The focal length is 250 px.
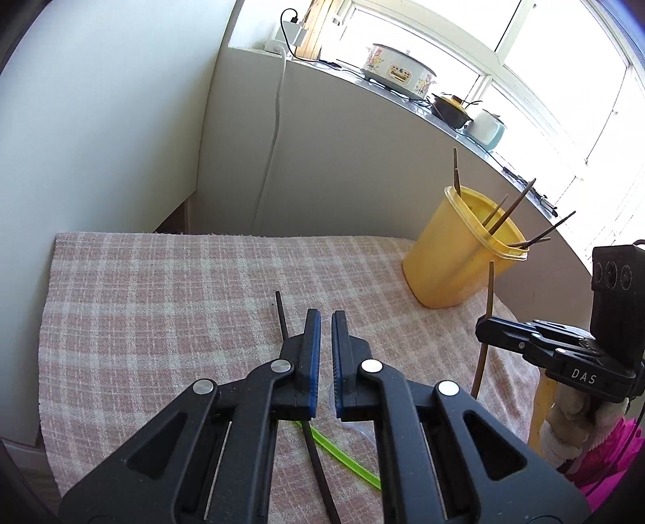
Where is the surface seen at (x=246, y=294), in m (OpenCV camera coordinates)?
(-0.073, 0.038, 0.230)

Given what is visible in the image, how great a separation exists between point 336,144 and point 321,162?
41mm

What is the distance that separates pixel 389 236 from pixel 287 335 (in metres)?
0.323

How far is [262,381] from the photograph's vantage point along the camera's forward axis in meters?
0.070

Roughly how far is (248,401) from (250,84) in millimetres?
429

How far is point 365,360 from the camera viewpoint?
0.079 meters

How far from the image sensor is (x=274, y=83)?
1.049ft

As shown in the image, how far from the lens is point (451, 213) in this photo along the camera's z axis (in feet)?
0.831

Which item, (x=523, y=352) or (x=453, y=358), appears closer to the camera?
(x=523, y=352)

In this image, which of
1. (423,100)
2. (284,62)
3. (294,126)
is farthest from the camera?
(423,100)

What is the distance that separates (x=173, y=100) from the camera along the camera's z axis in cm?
26.4

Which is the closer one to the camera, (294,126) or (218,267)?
(218,267)

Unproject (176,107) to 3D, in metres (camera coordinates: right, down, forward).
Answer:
(-0.222, -0.226, 0.280)

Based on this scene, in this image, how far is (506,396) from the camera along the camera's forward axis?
0.245 meters

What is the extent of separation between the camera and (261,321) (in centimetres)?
21.8

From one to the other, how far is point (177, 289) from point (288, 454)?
0.173 metres

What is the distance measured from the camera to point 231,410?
0.201ft

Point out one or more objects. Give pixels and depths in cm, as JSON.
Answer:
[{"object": "pink checked cloth", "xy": [161, 306], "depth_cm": 18.4}, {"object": "cooker pot", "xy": [397, 71], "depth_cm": 60.8}, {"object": "grey wall", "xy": [343, 169], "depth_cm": 40.5}, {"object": "black chopstick", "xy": [282, 319], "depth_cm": 22.7}]
